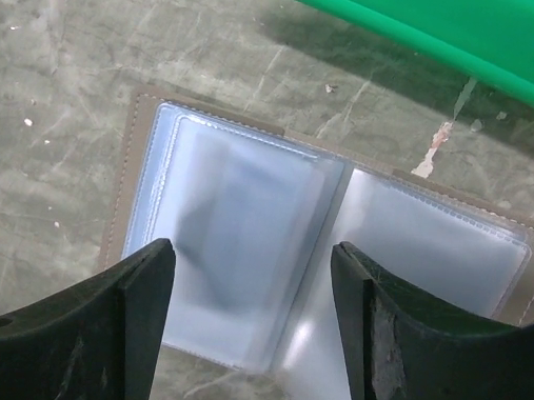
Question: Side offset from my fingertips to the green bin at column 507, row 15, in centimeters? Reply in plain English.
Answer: The arm's lateral step to align the jaws with the green bin at column 507, row 15 is 6.1 centimeters to the right.

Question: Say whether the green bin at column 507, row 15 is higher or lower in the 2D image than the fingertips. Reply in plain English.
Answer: The green bin at column 507, row 15 is higher in the 2D image.

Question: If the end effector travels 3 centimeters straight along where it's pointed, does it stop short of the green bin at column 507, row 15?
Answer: No

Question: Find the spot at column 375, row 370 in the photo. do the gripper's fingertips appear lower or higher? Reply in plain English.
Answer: In the photo, the gripper's fingertips appear higher than the spot at column 375, row 370.

